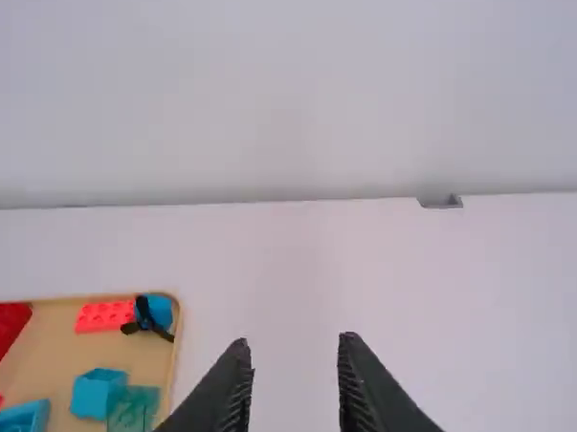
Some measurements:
From the viewpoint of this photo, point (266, 114) is 21 inches away.
Looking through the camera, point (441, 32) is about 19 inches away.
Of point (224, 194) and point (229, 256), the lower depth value goes to point (229, 256).
Looking through the camera, point (74, 23) is about 18 inches away.
